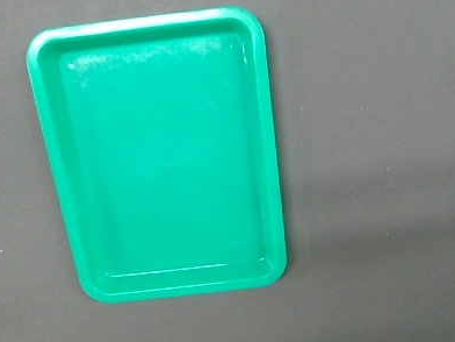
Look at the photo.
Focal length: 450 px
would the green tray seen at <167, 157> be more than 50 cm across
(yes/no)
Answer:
No.
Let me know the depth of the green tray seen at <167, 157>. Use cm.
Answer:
55.1 cm.
